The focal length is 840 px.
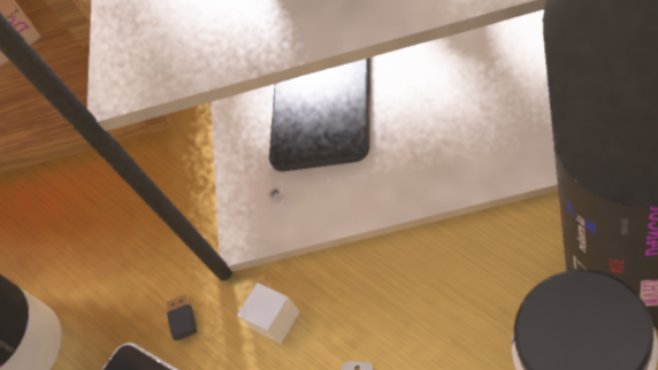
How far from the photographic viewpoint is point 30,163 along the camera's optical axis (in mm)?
705

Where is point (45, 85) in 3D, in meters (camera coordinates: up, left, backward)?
(0.047, 0.135, -0.412)

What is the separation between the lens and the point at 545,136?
57.3cm

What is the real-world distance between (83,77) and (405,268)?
0.333m

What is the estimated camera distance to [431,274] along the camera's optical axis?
1.817ft

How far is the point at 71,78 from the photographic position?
28.42 inches

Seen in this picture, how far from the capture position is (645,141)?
32.7 centimetres

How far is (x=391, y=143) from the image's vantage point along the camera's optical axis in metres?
0.606

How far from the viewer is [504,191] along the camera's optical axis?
560 millimetres

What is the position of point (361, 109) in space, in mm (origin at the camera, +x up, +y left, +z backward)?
(55, -24, -619)

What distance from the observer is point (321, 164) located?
60.9 cm

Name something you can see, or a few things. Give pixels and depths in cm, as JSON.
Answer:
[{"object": "plug", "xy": [181, 318], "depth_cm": 58.2}, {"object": "jar", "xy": [584, 367], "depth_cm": 34.5}, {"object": "cube", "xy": [268, 313], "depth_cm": 54.5}]
